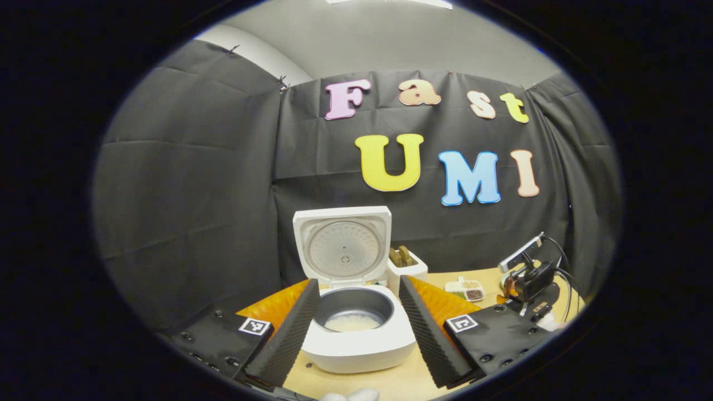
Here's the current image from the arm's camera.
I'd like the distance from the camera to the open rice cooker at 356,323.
The open rice cooker at 356,323 sits about 0.426 m away.
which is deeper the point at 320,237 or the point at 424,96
The point at 424,96 is further.
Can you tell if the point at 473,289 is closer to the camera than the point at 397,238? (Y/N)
Y
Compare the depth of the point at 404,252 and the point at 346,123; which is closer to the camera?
The point at 404,252, I think.
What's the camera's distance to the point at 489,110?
Roughly 0.730 m.
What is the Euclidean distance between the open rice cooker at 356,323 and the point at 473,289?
Roughly 0.468 m.
